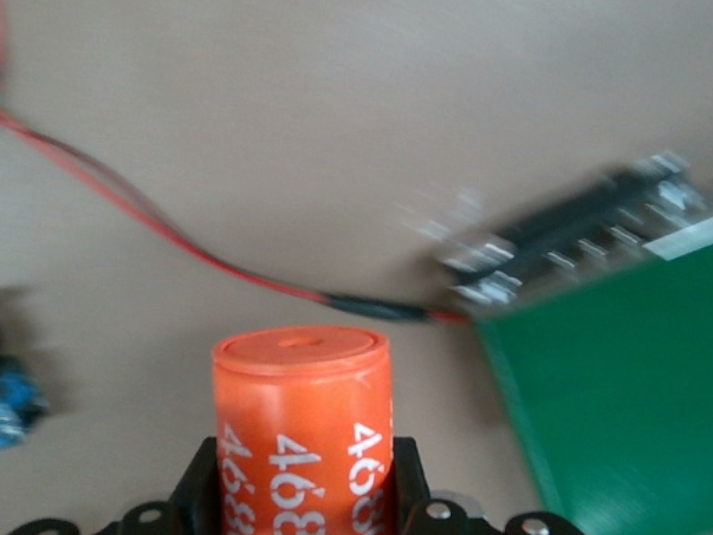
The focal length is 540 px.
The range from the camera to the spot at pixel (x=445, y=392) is 12 in.
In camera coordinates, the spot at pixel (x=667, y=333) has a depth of 9 in.
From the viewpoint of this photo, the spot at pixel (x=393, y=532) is 6 in away.
